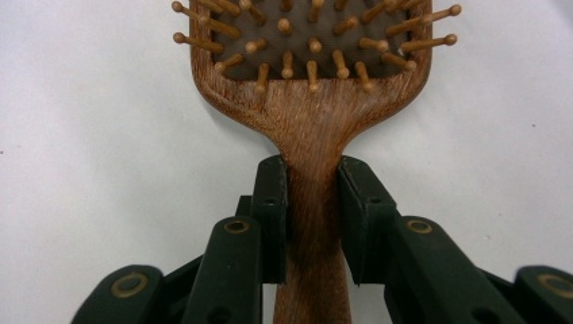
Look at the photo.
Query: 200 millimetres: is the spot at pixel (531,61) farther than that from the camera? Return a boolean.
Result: False
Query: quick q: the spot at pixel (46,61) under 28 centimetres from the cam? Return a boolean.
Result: True
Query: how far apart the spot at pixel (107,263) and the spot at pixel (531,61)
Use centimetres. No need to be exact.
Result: 18
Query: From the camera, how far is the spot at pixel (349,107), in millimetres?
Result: 88
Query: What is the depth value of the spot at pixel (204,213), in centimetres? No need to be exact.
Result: 11
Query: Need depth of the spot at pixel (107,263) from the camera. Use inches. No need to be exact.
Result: 4
